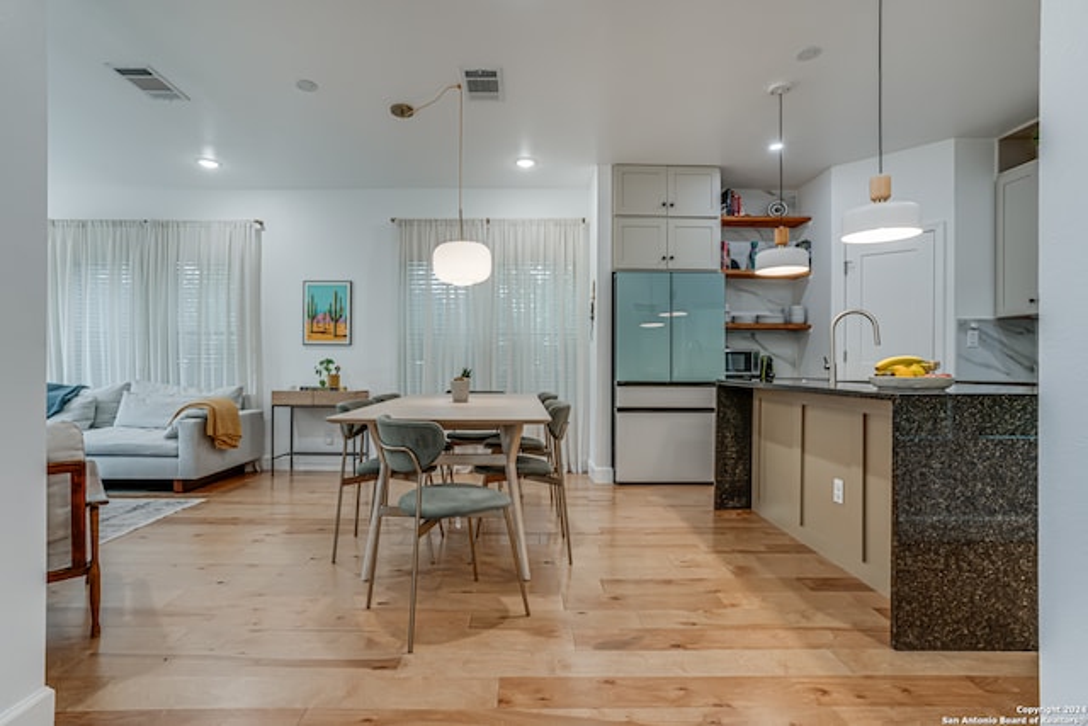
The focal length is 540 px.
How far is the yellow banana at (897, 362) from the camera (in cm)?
229.3
